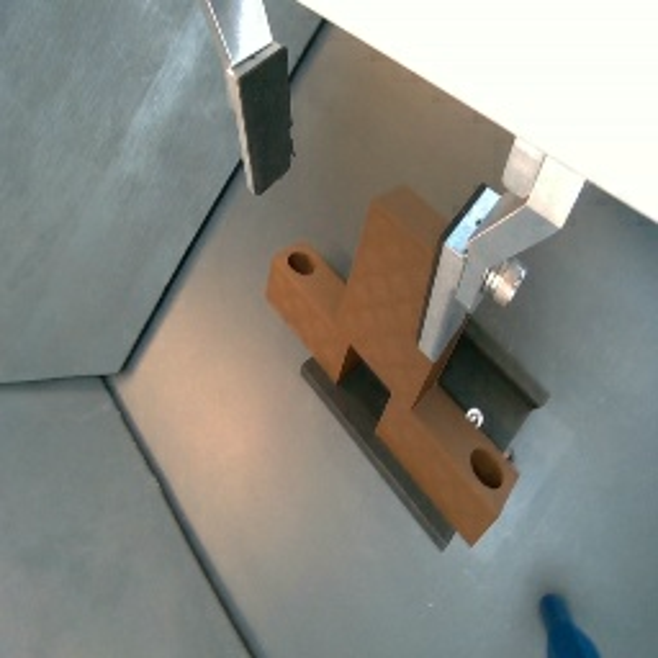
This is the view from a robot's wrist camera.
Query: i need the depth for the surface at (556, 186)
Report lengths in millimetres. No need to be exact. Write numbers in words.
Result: Eighty-nine millimetres.
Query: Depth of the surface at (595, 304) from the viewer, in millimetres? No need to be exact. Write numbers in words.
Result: Two hundred forty-two millimetres.
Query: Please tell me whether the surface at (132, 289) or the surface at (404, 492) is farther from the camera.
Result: The surface at (132, 289).
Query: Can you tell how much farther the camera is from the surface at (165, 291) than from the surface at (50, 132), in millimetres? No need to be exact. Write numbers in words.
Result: Fifty-six millimetres.
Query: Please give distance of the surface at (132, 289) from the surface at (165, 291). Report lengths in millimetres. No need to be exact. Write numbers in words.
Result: Twenty-nine millimetres.
